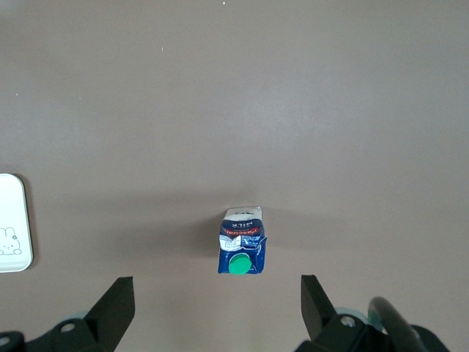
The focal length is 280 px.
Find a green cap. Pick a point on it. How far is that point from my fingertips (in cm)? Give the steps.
Where the fingertips would meet: pixel (217, 280), depth ≈ 16.4 cm
Green cap: pixel (239, 264), depth ≈ 42.0 cm
Forward = object depth - fingertip depth = 42.0 - 16.4 = 25.6 cm
Right of the fingertips ≈ 1.6 cm
Down from the fingertips ≈ 6.9 cm
Distance = √(forward² + right² + down²) = √(25.6² + 1.6² + 6.9²) = 26.6 cm
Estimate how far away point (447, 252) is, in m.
0.62
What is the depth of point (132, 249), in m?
0.63
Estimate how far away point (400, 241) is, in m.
0.62
